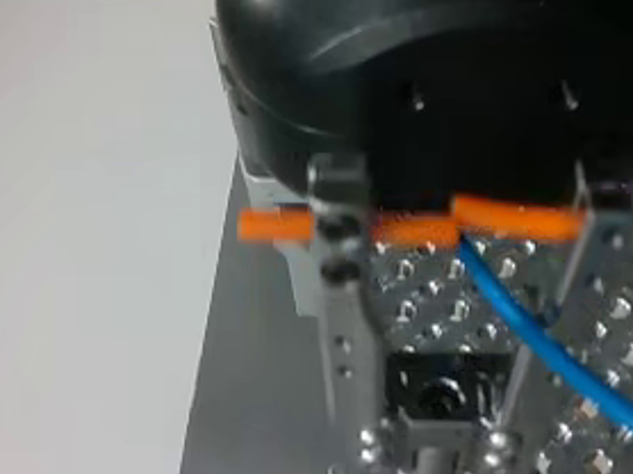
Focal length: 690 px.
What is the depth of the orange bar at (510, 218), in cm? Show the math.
Physical size ≈ 1.3 cm
Edge pixels: (453, 211), (582, 228)
Size in pixels = √((582 − 453)² + (228 − 211)²) = 130 px
Depth = focal length × physical size / size in pixels = 690 × 1.3 / 130 = 6.9 cm
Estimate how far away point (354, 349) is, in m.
0.083
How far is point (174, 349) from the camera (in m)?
0.249
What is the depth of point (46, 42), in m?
0.373
